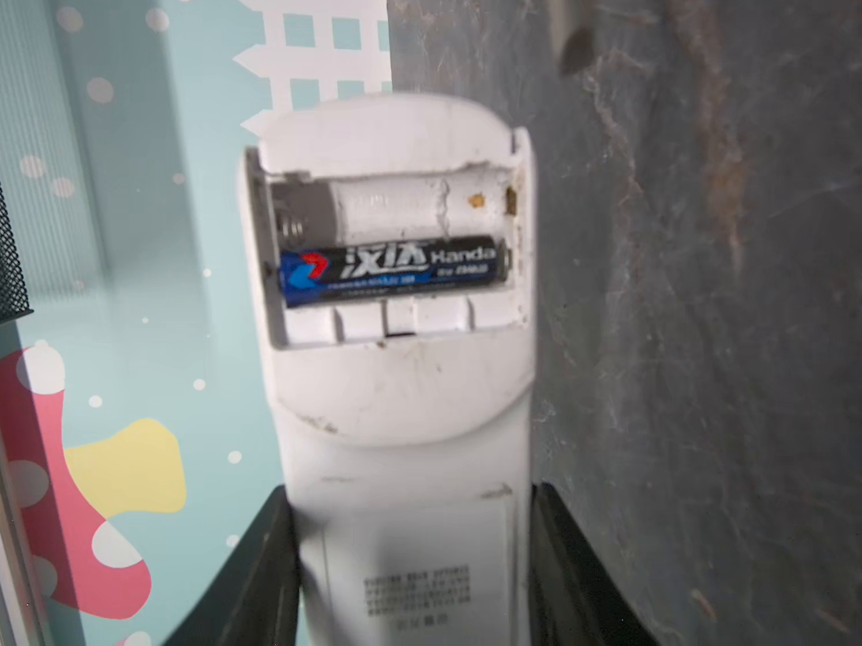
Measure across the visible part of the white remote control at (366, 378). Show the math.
True size ≈ 5.5 cm
Edges: (266, 388), (536, 362)
Size in the image = √((536 - 266)² + (388 - 362)²) = 271 px
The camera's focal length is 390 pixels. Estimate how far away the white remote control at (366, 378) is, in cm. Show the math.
Depth = focal length × true size / size in the image = 390 × 5.5 / 271 = 7.9 cm
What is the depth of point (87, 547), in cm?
41.4
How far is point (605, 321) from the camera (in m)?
0.159
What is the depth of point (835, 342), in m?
0.091
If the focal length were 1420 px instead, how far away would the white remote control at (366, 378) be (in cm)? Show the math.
Depth = focal length × true size / size in the image = 1420 × 5.5 / 271 = 28.8 cm
